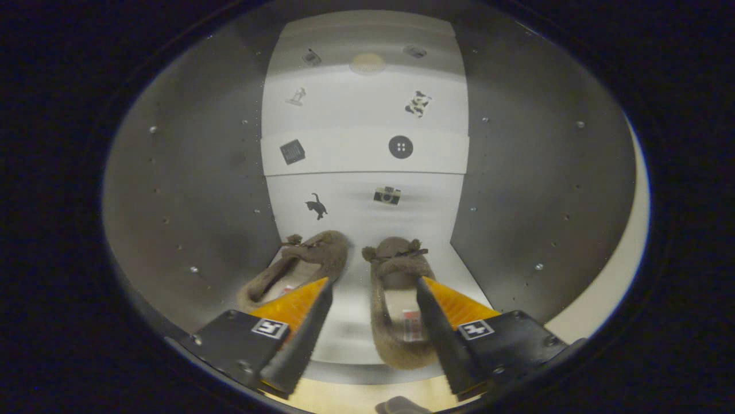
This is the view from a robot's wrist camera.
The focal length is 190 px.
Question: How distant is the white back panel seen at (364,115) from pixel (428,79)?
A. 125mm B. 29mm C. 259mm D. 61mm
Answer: A. 125mm

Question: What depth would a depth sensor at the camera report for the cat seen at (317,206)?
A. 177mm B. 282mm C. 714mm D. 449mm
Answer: B. 282mm

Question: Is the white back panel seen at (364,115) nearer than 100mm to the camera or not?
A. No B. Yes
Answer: A. No

